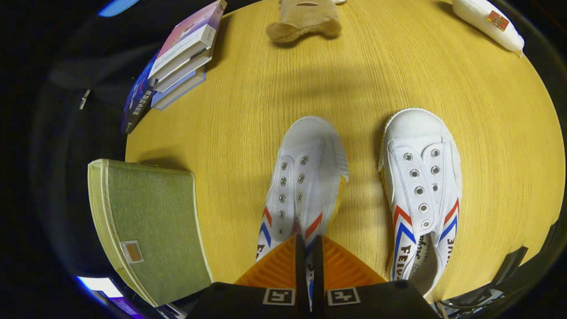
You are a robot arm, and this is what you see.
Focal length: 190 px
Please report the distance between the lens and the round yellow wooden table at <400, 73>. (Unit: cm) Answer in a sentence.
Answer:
I'd estimate 19.4 cm.
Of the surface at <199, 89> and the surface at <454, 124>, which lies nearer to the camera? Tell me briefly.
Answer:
The surface at <454, 124>.
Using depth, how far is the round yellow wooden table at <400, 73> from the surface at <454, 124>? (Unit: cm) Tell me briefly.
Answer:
Close to 10.4 cm.
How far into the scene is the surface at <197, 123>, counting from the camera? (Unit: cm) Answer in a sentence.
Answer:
It's 33.6 cm away.
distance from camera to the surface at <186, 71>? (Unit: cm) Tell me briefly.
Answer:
Approximately 31.5 cm.
